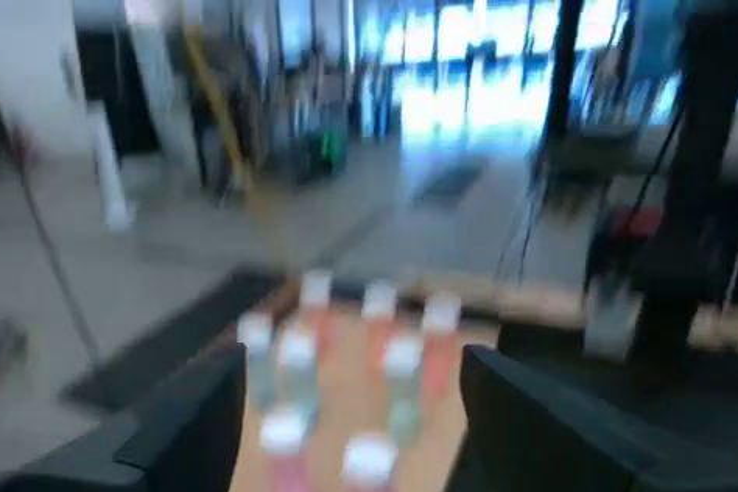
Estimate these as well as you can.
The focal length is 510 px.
**Once the picture is rotated 180 degrees, which would have the smaller top-origin y pixel value, the pink bottle at <442, 312> or the white cap at <369, 452>?
[A] the pink bottle
[B] the white cap**
[B]

**A robot must reject the incorrect claim about distance to the camera. Which does it reject: the white cap at <369, 452> is nearer or the pink bottle at <442, 312> is nearer?
[A] the pink bottle is nearer
[B] the white cap is nearer**
[A]

